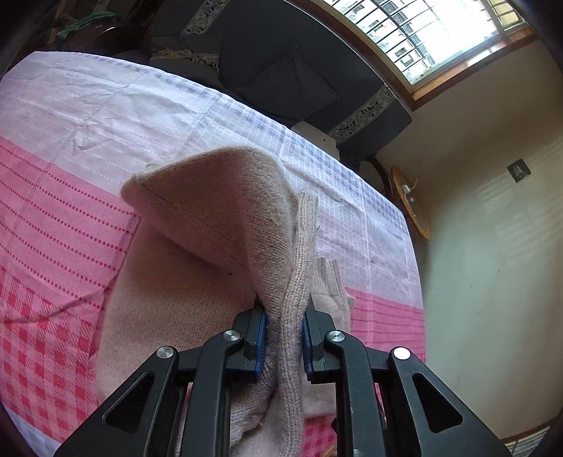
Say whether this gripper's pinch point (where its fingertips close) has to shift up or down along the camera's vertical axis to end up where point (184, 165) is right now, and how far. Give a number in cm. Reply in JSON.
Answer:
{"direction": "up", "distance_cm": 7.7}

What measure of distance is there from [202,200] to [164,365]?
92 millimetres

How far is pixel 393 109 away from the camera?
96.1cm

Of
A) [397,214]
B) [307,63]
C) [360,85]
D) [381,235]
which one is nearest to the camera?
[381,235]

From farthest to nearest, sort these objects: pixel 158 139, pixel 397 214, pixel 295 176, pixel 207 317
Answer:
pixel 397 214 > pixel 295 176 > pixel 158 139 > pixel 207 317

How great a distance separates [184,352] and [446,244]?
1.738 meters

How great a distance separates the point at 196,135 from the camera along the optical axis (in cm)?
27.2

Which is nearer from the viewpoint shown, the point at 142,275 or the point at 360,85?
the point at 142,275

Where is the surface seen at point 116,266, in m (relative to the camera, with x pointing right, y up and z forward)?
(-0.158, -0.027, 0.162)

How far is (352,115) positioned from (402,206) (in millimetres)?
579

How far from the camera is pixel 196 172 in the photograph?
0.114 meters

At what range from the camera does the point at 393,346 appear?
38.3 centimetres

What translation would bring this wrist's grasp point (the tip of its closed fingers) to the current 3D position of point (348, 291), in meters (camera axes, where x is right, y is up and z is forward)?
(0.113, -0.056, 0.221)

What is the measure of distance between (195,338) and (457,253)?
1.689 m

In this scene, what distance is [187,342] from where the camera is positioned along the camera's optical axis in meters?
0.126

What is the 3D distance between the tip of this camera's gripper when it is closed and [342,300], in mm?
184

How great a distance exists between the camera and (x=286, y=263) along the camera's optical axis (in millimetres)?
102

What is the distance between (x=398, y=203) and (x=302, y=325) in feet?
3.898

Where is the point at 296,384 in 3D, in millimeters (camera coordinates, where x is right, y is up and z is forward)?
(6, -59, 74)

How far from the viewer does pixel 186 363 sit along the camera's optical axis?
0.210ft

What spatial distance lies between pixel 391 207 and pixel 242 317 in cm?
65.7

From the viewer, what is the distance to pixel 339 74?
824 mm

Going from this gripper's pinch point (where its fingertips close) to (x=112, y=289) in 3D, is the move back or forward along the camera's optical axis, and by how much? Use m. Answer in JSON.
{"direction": "forward", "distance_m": 0.021}

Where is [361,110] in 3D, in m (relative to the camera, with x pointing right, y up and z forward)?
(0.435, 0.700, 0.981)

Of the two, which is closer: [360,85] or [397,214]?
[397,214]

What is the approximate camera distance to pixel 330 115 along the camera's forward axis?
3.349 ft

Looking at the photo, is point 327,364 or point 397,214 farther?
point 397,214
